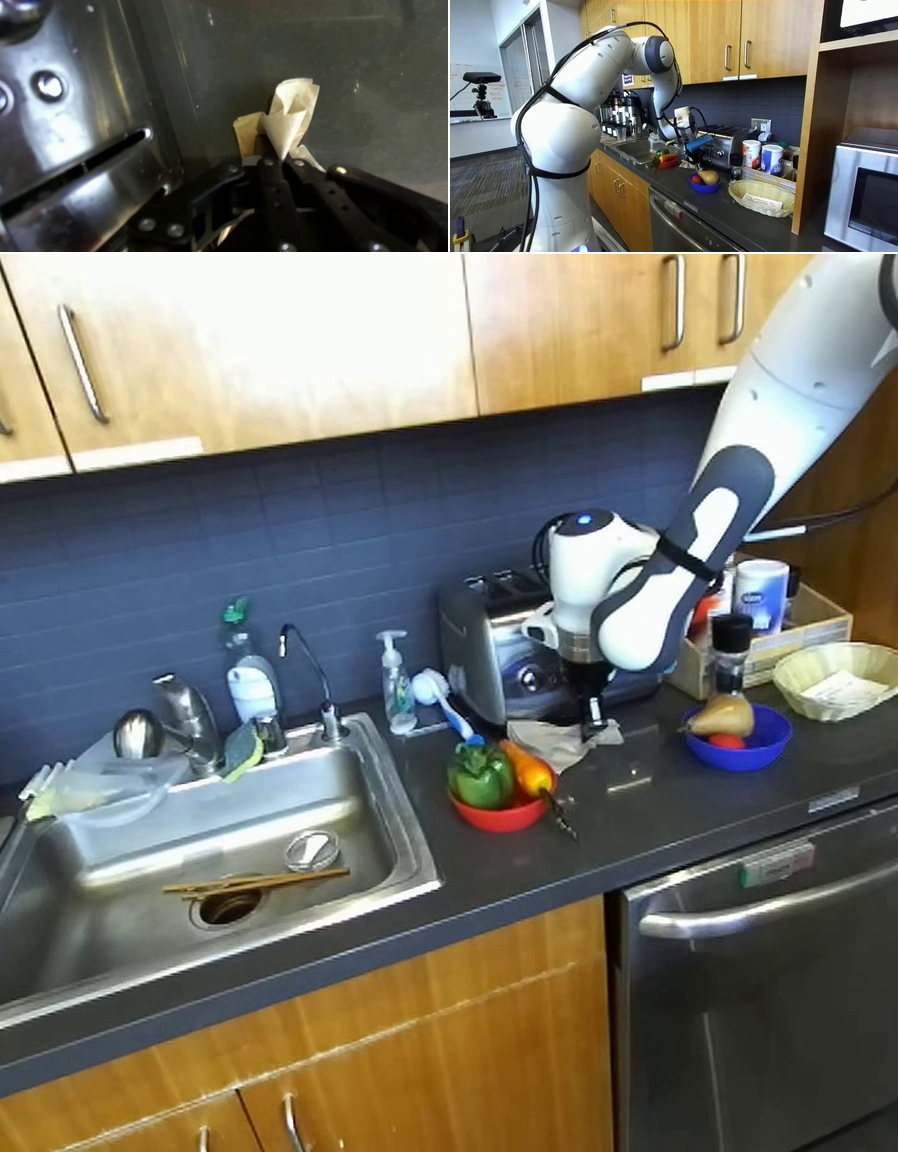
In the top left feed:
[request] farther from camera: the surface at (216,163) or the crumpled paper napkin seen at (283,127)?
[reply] The surface at (216,163)
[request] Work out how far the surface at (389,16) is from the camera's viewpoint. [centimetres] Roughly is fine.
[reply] Around 14cm
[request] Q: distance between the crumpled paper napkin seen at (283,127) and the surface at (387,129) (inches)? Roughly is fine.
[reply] Around 3in
